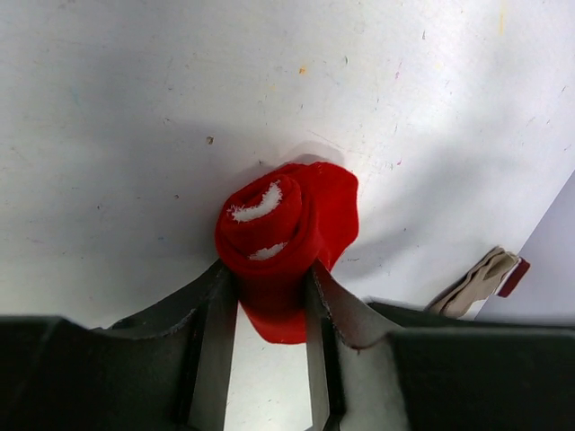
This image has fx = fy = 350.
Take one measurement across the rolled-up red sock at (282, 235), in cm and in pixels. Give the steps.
Actual size ≈ 6.7 cm
Edges: (246, 311), (318, 162)
Size in pixels = √((318 − 246)² + (311 − 162)²) = 165 px
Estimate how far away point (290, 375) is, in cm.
26.1
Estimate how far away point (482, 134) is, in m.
0.251
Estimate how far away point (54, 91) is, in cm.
8.7
